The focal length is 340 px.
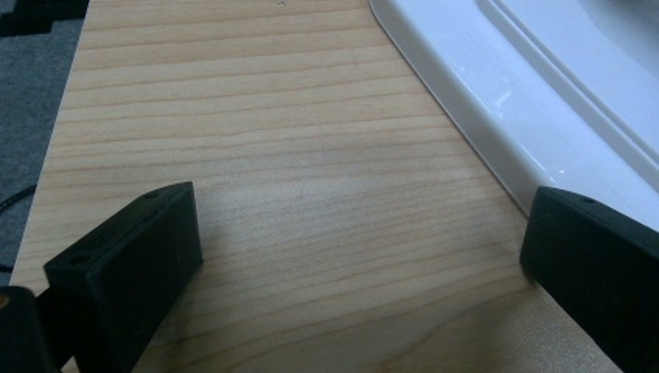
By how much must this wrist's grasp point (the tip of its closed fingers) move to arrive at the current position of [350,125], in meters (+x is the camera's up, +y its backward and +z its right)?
(0.029, -0.005, -0.002)

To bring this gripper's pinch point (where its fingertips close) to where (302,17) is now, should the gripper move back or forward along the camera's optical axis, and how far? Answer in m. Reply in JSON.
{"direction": "forward", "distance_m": 0.027}

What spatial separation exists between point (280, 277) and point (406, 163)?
0.054 meters

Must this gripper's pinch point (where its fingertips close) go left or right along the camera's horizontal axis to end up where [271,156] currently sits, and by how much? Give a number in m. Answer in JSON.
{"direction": "left", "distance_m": 0.029}

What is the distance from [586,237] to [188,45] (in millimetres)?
143

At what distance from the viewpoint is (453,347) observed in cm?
8.9

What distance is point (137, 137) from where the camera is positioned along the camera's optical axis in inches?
4.56

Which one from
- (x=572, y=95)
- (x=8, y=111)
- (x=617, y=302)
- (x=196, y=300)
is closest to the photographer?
(x=617, y=302)

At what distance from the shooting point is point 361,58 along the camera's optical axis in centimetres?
13.2

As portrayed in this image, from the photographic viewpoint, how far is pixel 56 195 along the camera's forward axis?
107mm

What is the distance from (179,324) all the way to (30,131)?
0.968 metres

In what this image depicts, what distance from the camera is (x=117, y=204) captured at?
10.6 centimetres

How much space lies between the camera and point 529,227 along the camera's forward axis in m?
0.084

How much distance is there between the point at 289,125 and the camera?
0.389 ft

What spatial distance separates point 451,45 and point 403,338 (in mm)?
99

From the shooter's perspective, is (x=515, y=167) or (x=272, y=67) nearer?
(x=515, y=167)

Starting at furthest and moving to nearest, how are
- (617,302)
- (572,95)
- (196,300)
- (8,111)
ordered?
(8,111) → (572,95) → (196,300) → (617,302)

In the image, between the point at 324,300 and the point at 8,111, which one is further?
the point at 8,111

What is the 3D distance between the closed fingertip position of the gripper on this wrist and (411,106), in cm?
4.3

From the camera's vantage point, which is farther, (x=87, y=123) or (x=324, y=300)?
(x=87, y=123)

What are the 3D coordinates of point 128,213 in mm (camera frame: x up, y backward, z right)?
(-6, -70, -42)

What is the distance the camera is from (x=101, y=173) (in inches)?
4.34

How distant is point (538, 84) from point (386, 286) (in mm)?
90

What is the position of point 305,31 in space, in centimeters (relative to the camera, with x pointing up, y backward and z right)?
(6.3, -13.7, -1.0)

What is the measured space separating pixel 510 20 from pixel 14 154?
1.001 meters

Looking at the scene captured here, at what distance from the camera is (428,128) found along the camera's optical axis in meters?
0.118

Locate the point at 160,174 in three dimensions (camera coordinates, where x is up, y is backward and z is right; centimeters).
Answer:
(0.4, -11.0, -5.5)
